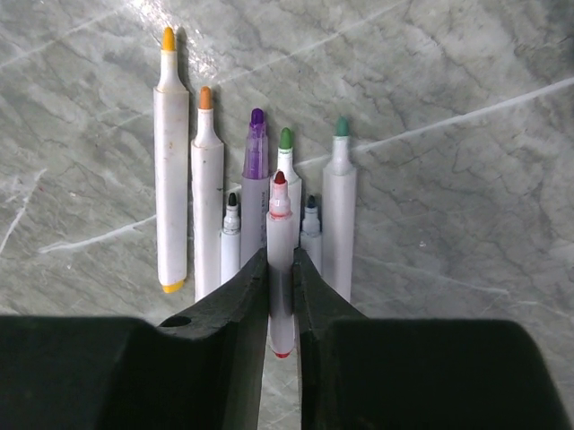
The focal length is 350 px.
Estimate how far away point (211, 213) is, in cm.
14.6
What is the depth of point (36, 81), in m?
0.137
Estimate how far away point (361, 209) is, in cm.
14.6
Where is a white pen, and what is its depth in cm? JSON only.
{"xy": [170, 93], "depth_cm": 12.6}
